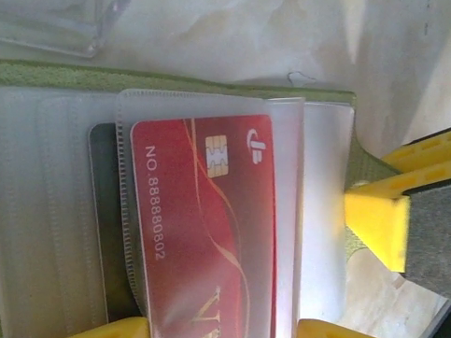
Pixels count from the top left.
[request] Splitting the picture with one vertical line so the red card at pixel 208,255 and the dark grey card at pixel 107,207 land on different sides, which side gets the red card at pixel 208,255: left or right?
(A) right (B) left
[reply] (A)
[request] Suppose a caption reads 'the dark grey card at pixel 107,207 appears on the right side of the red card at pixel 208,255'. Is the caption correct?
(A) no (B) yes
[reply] (A)
